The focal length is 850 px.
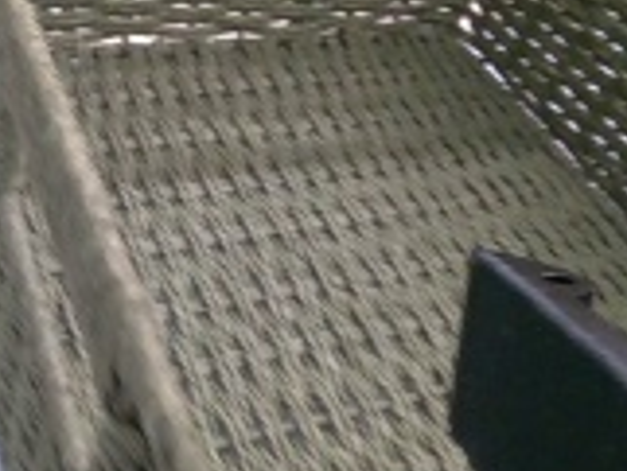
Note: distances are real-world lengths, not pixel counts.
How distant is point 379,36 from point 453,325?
0.554ft

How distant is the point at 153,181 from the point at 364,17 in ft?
0.482

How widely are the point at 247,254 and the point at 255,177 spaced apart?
0.041 metres

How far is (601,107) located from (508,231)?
7.4 cm

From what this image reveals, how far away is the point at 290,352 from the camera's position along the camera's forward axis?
0.281m

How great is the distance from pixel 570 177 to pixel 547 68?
0.172ft

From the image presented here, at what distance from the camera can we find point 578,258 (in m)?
0.350

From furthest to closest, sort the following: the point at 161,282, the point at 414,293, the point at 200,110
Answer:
the point at 200,110 → the point at 414,293 → the point at 161,282

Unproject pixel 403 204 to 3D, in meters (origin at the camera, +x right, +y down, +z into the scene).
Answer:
(0.033, -0.012, 0.346)

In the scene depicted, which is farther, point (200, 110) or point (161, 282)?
point (200, 110)

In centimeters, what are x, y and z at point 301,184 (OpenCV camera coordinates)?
(-0.6, -1.9, 33.8)

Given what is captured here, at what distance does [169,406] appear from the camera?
4.02 inches

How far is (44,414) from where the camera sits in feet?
0.570

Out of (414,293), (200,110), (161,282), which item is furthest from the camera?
(200,110)

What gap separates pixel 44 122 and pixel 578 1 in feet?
0.966

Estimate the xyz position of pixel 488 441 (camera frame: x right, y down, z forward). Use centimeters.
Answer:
(2.0, 2.4, 10.3)

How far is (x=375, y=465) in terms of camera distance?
26.1 centimetres

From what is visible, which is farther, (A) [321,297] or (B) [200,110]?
(B) [200,110]

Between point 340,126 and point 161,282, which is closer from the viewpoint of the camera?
point 161,282

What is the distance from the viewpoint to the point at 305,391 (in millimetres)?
272

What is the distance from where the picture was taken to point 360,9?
1.336ft

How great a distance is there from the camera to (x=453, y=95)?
406 millimetres

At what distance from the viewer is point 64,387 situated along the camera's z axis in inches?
6.48
